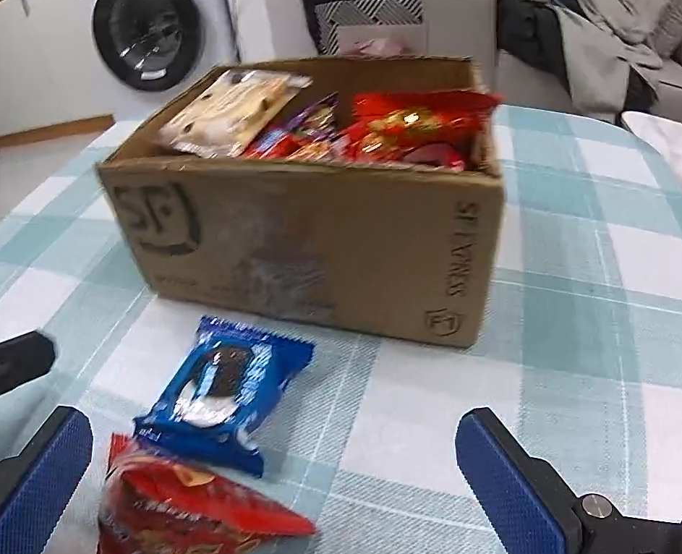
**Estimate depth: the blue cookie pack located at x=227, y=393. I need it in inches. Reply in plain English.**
The distance between the lens and the blue cookie pack located at x=227, y=393 is 7.9 inches.

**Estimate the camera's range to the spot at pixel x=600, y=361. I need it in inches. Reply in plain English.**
The camera is separated from the spot at pixel x=600, y=361 by 9.0 inches.

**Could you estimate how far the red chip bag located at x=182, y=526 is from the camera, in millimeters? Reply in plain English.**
The distance from the camera to the red chip bag located at x=182, y=526 is 140 millimeters.

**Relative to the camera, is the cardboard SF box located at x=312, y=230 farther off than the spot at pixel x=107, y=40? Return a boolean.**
False

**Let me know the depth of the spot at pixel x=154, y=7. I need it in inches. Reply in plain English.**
Seen from the camera, the spot at pixel x=154, y=7 lies at a depth of 56.5 inches.

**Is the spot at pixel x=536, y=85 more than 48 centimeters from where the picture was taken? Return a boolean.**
True

